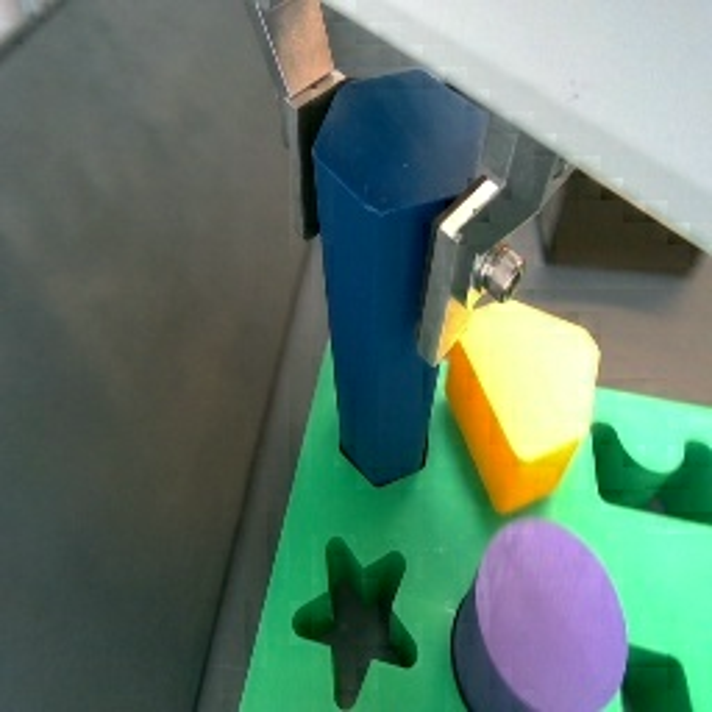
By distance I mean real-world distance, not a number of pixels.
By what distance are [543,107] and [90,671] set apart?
0.781 ft

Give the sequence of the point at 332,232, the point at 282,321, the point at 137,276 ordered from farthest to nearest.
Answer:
1. the point at 282,321
2. the point at 137,276
3. the point at 332,232

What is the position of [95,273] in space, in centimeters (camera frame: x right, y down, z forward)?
(-14.3, -3.6, 24.5)

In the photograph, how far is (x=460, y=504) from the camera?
22.3 centimetres

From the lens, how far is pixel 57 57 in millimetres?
262

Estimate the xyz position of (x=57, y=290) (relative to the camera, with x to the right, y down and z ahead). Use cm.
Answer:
(-15.3, -2.7, 22.7)

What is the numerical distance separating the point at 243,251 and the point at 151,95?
4.00 inches

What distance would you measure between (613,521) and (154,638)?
235 millimetres

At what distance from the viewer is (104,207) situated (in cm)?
25.9

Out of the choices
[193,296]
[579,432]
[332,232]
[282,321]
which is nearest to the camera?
[332,232]

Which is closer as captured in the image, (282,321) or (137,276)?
(137,276)

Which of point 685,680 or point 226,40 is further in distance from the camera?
point 226,40

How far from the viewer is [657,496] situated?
0.867 ft

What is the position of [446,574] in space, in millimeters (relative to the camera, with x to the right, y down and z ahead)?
(47, 77, 207)

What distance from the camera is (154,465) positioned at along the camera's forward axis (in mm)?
241

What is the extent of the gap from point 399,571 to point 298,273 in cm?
21.6

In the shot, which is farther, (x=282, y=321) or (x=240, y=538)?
(x=282, y=321)

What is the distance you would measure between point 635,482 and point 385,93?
0.21m

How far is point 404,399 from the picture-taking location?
17.8cm

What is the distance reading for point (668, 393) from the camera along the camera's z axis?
308 mm

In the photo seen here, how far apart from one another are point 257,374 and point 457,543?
167mm

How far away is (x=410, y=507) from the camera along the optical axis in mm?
223

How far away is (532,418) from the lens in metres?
0.19
